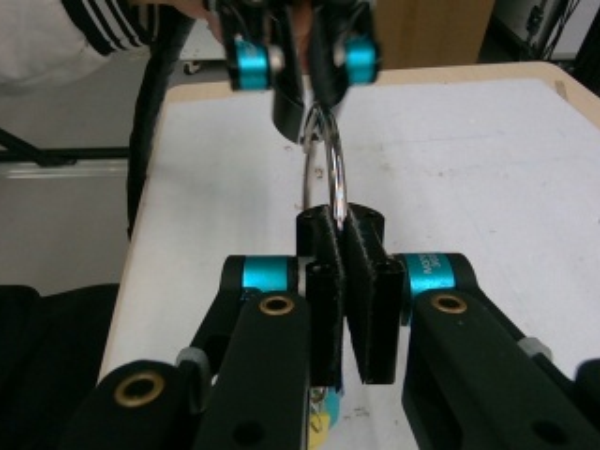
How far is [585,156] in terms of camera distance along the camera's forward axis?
0.433 m

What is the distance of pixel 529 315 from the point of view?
29.6cm

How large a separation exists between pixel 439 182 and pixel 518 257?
106mm

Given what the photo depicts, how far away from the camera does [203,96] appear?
0.538 m

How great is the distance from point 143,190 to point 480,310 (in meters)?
0.384

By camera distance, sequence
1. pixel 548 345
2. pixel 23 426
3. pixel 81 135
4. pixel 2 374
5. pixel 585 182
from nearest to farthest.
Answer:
pixel 548 345, pixel 23 426, pixel 2 374, pixel 585 182, pixel 81 135

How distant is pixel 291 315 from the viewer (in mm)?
68

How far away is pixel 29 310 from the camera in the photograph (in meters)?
0.386

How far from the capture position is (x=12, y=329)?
0.364 metres

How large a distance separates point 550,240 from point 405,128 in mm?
201

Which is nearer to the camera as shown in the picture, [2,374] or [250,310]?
[250,310]

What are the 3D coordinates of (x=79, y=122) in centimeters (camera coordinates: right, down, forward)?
(-101.5, -47.1, 185.3)

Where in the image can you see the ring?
(334, 175)

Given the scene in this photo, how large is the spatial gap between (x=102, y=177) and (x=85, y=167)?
105 millimetres

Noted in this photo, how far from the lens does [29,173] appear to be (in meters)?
1.572

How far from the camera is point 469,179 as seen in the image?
16.07 inches

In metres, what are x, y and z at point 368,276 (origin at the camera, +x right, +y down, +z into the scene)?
(0.014, 0.010, 0.081)
